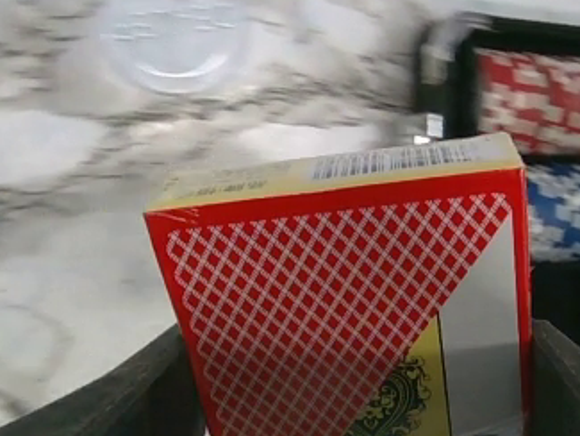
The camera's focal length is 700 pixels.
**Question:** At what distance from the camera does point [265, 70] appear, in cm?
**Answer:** 26.7 centimetres

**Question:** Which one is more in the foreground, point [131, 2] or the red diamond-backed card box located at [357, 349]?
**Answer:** the red diamond-backed card box located at [357, 349]

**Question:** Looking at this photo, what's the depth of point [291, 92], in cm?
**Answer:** 27.0 centimetres

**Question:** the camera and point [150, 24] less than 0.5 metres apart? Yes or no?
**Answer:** yes

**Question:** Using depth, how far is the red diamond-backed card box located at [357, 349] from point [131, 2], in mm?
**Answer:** 171 millimetres

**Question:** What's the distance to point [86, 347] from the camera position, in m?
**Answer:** 0.255 metres

